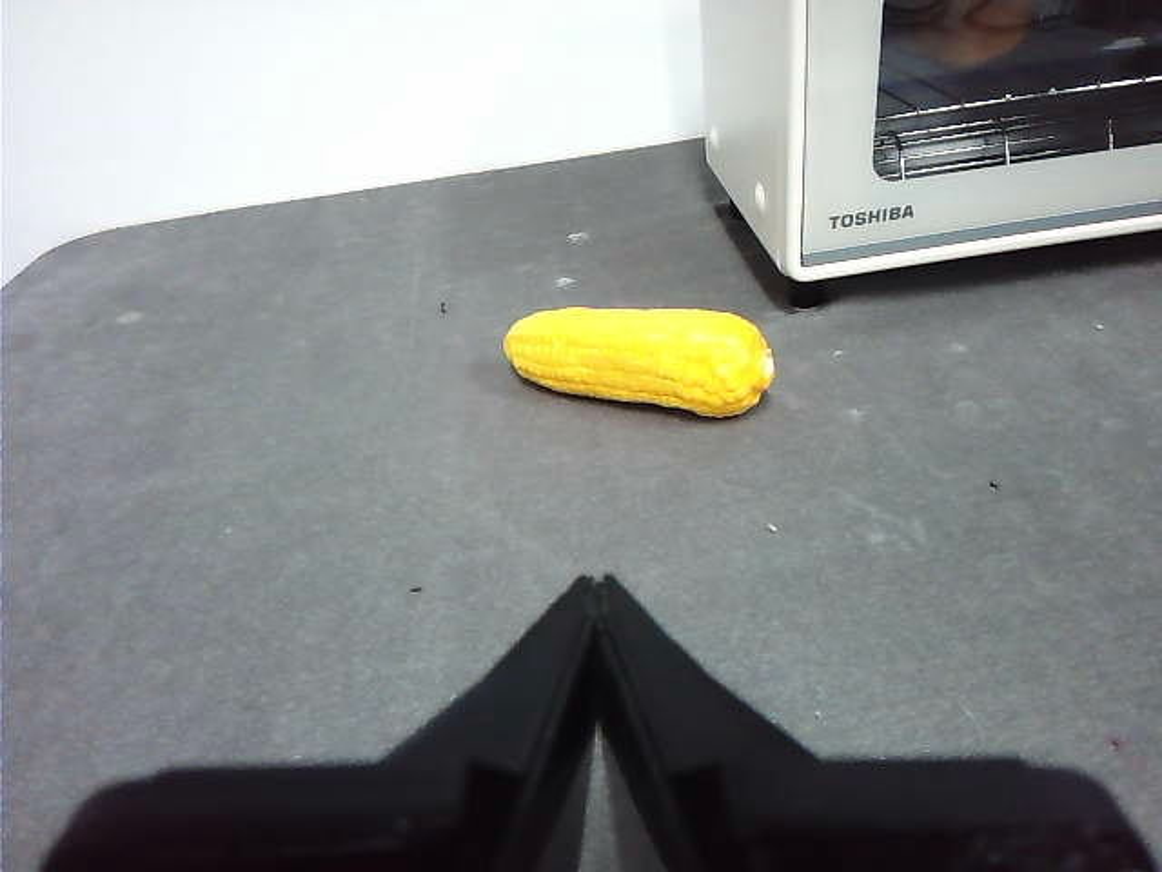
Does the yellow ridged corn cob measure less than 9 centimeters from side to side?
yes
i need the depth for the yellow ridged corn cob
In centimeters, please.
35.6 centimeters
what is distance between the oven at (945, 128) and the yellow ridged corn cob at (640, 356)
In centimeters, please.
17.5 centimeters
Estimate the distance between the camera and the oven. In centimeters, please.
37.4 centimeters
